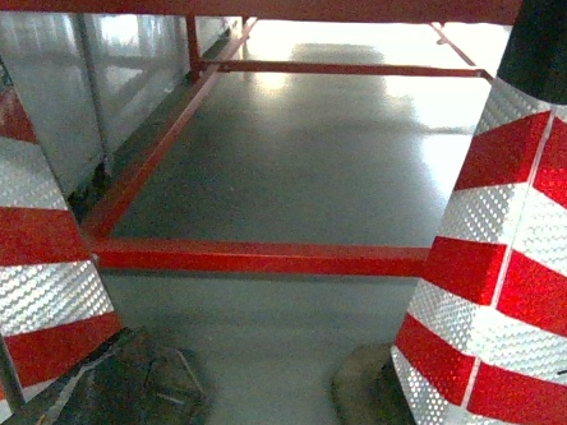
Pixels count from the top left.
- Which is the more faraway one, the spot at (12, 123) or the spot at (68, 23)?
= spot at (68, 23)
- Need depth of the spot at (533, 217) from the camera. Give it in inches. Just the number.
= 17.9
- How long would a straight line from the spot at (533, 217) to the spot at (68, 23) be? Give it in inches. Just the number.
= 42.0
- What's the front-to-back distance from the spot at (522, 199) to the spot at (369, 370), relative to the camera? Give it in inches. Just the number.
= 13.6
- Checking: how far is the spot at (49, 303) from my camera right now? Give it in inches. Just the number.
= 20.9
